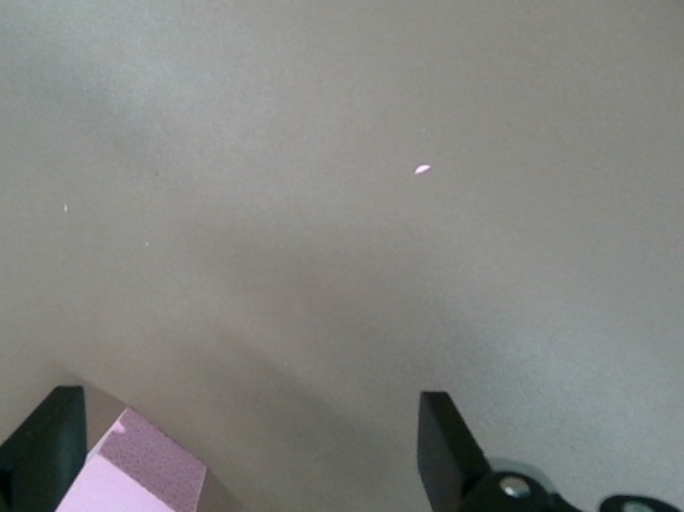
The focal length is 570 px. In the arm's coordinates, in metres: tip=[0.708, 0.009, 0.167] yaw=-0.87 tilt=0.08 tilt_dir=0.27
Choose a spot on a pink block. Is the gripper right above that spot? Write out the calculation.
Pink block: pixel (132, 499)
Spot straight below the gripper: (262, 308)
Gap right in the image ~ -0.065 m
Gap up in the image ~ -0.084 m
Image right, in the arm's axes = (cos(yaw), sin(yaw)) = (cos(-0.87), sin(-0.87)) = (0.645, -0.764)
Image up, in the arm's axes = (-sin(yaw), cos(yaw)) = (0.764, 0.645)
Move = gap right * image right + gap up * image up = -0.065 * (0.645, -0.764) + (-0.084) * (0.764, 0.645) = (-0.106, -0.005) m
Goal = tip + move = (0.708, 0.009) + (-0.106, -0.005) = (0.602, 0.004) m
Length of the move = sqrt((-0.106)**2 + (-0.005)**2) = 0.106 m
Lined up (within 0.02 m)? 0.106 >= 0.02, so no
